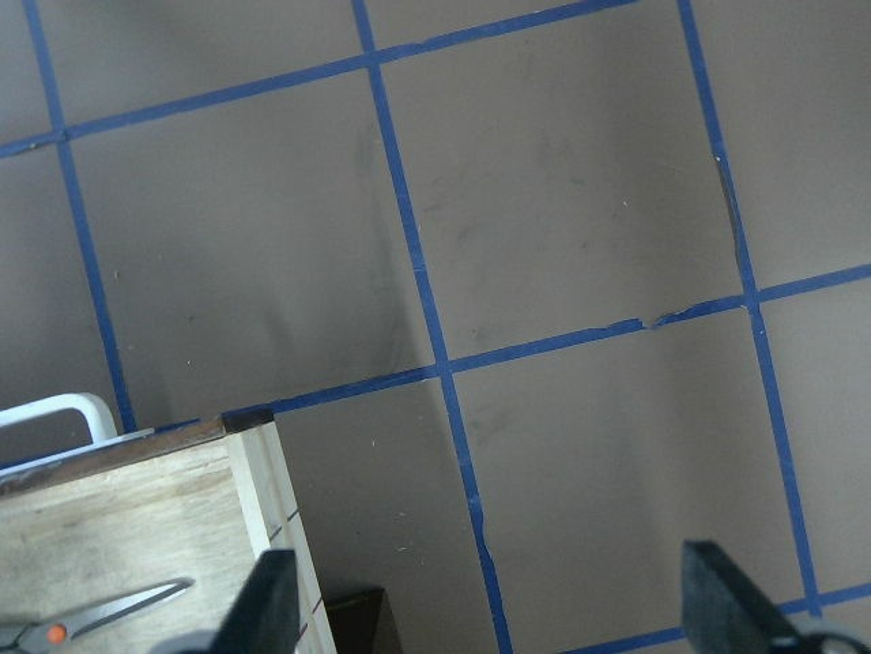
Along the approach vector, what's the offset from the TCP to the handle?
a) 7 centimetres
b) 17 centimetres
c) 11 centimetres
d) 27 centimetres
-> b) 17 centimetres
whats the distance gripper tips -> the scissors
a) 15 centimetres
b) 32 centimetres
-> b) 32 centimetres
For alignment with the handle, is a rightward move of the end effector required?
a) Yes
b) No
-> b) No
